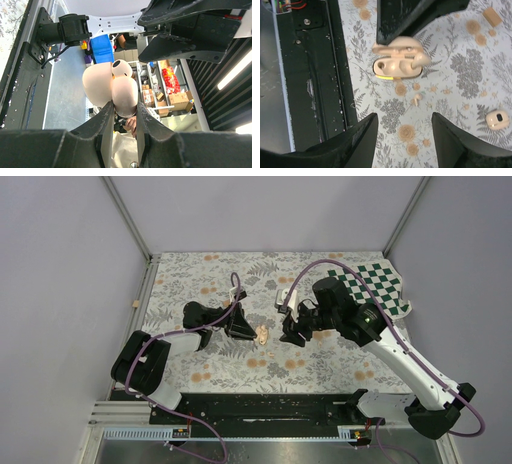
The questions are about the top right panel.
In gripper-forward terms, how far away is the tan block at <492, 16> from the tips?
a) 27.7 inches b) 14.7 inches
b) 14.7 inches
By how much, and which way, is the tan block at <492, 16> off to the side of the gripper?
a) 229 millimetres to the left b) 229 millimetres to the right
b) 229 millimetres to the right
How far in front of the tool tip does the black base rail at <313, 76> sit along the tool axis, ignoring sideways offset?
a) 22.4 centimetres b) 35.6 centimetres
a) 22.4 centimetres
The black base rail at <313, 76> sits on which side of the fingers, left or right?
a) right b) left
b) left
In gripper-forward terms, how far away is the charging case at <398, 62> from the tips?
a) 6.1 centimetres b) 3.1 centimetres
a) 6.1 centimetres
